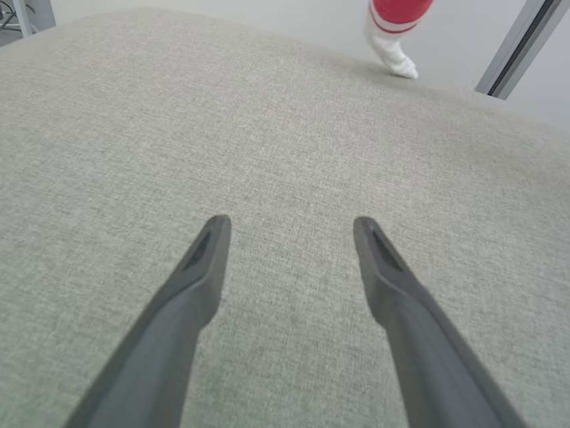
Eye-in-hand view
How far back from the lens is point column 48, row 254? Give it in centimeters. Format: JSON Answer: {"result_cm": 14.8}
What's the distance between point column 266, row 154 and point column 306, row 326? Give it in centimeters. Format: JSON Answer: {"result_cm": 10.9}
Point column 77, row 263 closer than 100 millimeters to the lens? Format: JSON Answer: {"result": false}
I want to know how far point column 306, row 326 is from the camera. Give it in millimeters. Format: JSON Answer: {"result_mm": 141}
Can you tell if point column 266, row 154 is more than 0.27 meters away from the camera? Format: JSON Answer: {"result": false}
